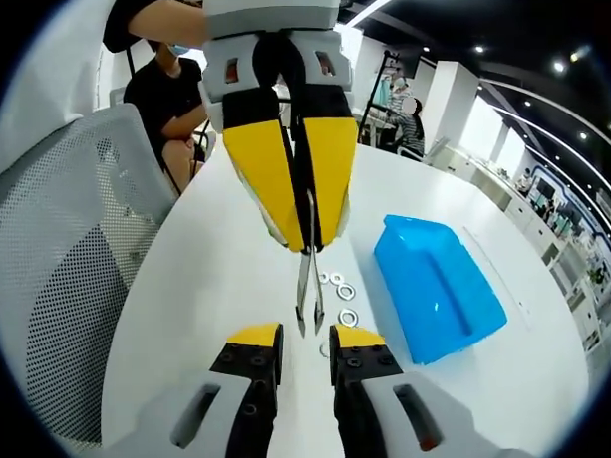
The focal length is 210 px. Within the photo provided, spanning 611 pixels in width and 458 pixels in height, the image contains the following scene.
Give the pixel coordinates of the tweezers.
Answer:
(303, 282)

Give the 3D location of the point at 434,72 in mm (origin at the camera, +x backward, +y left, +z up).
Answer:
(-2943, -2765, 3415)

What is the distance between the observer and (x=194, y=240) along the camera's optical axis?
0.682 ft

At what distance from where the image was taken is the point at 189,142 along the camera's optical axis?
24.65 inches

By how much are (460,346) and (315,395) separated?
0.383 feet

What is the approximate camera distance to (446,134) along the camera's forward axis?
10.155 feet

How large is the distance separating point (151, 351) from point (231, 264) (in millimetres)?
116

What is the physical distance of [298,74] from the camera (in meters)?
0.08

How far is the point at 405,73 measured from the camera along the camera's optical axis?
49.61 inches

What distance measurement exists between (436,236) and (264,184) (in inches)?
10.86

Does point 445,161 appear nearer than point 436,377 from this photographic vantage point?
No

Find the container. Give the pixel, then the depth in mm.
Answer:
(438,287), 224 mm

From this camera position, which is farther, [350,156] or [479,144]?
[479,144]

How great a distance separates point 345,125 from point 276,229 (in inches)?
1.81

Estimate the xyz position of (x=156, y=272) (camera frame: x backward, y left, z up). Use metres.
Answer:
(-0.164, 0.144, -0.042)

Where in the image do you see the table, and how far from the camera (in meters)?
(227,305), 0.162 meters

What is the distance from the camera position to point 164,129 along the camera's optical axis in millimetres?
546

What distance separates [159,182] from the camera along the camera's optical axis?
22.7cm

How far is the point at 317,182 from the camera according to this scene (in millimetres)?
69

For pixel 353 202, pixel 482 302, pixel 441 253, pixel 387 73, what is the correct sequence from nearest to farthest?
pixel 482 302 → pixel 441 253 → pixel 353 202 → pixel 387 73
